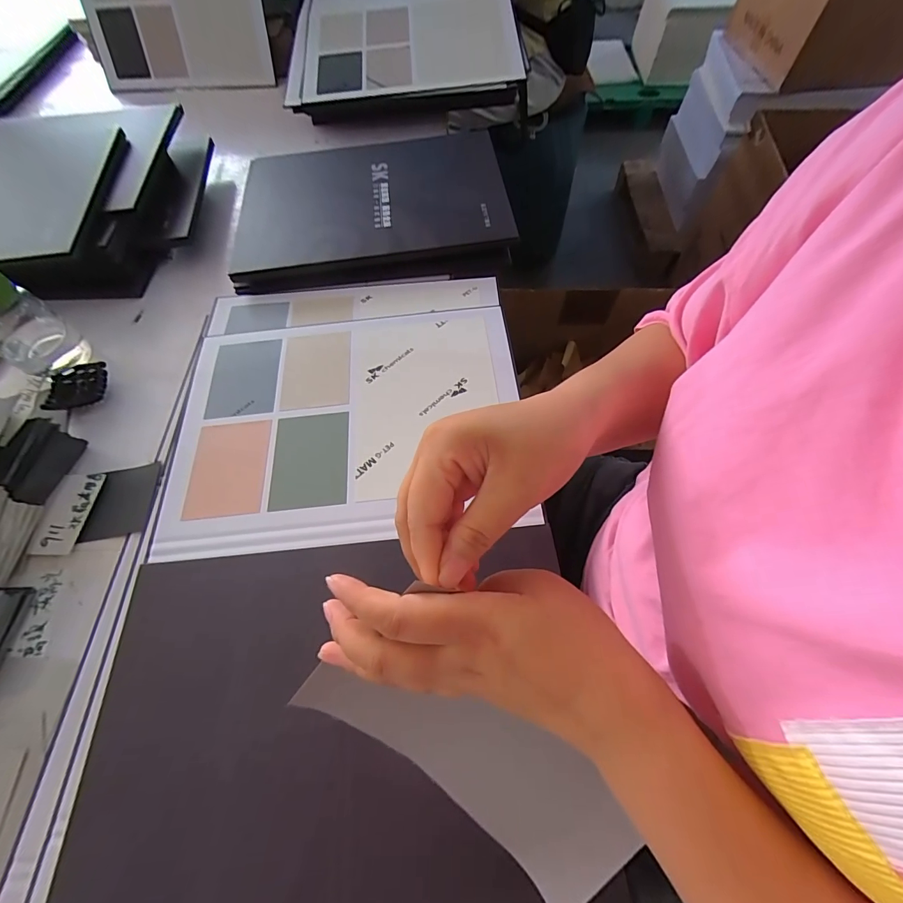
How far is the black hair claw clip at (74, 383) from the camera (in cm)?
49.3
